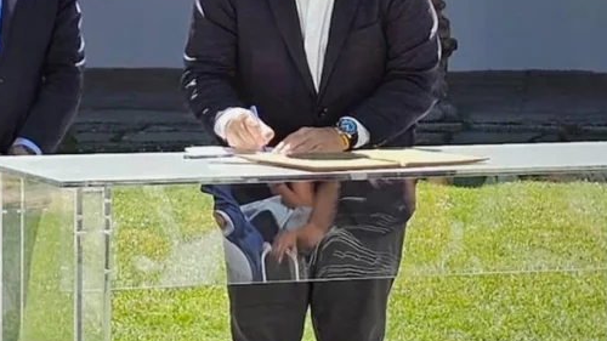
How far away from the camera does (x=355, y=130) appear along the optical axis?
14.3ft

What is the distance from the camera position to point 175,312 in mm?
7657

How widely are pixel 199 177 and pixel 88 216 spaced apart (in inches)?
9.3

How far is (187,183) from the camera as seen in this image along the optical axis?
3.79 meters

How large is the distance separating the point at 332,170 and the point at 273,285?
0.64 m

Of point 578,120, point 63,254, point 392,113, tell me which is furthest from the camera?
point 578,120

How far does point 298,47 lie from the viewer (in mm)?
4470

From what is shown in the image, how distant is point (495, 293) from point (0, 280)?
4.40 metres

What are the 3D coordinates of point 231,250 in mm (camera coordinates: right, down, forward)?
(-145, 161, 3941)

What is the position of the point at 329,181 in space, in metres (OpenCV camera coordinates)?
(0.05, 0.02, 3.93)

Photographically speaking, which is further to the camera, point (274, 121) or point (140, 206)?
point (274, 121)

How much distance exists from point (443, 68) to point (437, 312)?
5598 mm

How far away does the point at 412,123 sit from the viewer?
4512mm

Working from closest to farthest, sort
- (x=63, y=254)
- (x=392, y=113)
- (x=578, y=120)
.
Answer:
1. (x=63, y=254)
2. (x=392, y=113)
3. (x=578, y=120)

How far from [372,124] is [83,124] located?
8209 millimetres

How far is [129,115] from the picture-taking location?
13.1 meters

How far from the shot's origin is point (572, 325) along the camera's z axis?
7.64 meters

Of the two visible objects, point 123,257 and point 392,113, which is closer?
point 123,257

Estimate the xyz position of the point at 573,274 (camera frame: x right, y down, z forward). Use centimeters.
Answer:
(98, 38, 721)

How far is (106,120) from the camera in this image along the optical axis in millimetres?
12698

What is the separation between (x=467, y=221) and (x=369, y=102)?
443mm

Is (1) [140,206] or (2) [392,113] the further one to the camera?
(2) [392,113]

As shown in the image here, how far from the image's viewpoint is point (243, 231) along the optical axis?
3925mm
